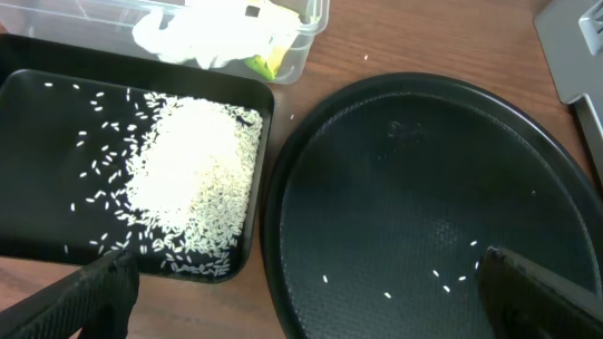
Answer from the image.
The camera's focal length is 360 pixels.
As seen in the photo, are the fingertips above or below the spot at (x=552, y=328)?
Above
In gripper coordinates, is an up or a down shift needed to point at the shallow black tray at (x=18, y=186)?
Down
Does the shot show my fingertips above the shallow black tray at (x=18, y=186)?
No
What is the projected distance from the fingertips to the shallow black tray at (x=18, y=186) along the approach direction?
Around 184 mm
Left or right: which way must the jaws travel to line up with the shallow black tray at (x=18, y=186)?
Left
